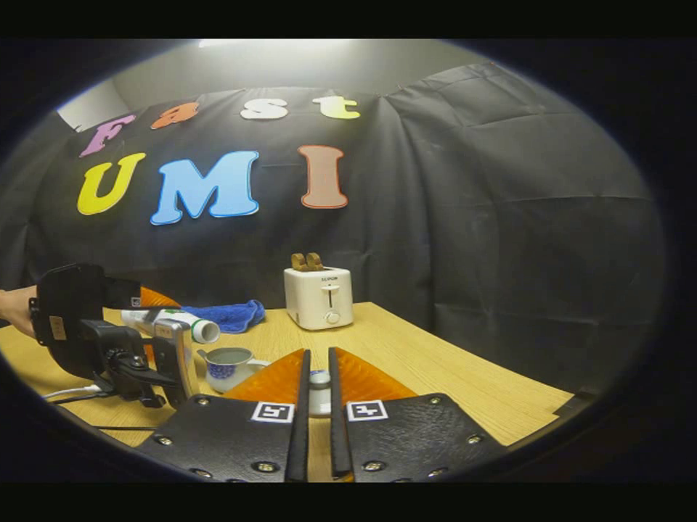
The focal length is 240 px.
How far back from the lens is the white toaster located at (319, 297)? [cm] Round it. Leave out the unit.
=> 46
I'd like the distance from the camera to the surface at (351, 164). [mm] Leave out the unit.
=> 754
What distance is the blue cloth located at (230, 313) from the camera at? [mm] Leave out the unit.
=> 497
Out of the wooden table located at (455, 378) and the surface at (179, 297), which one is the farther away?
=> surface at (179, 297)
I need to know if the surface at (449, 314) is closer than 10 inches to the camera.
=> no
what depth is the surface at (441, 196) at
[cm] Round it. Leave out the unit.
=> 61
